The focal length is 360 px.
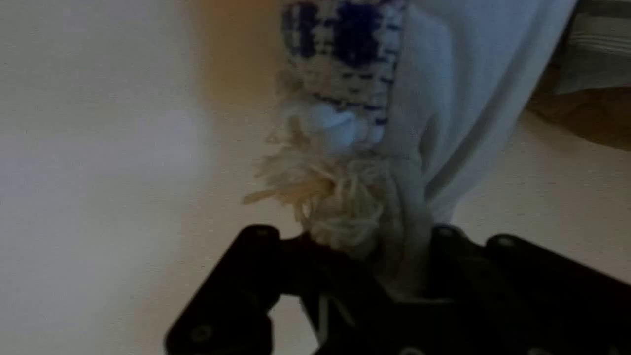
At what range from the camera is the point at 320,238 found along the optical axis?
120mm

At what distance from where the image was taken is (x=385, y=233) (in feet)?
0.408

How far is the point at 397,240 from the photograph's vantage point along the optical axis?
0.125 meters

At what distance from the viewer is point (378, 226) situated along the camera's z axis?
126 millimetres

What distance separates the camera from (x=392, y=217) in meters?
0.124

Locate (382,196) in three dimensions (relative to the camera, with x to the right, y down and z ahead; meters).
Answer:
(0.022, 0.006, 0.124)

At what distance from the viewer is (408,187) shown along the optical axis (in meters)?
0.126

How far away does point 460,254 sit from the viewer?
0.110 m

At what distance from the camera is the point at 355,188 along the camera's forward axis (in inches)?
4.76

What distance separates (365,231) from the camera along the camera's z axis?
12.2cm
